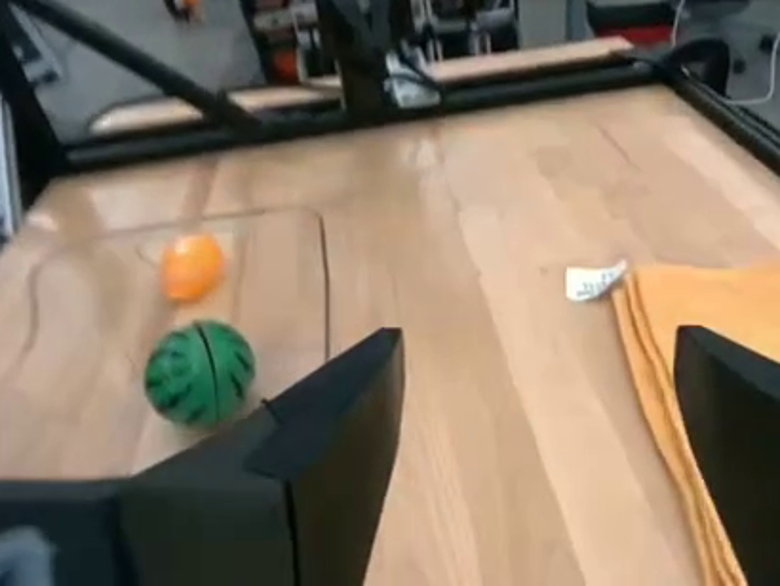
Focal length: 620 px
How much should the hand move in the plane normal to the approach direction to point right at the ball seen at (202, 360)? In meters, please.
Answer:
You'd move 0.171 meters left and 0.130 meters down.
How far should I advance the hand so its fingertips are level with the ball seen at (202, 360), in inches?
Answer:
8.4 inches ahead.
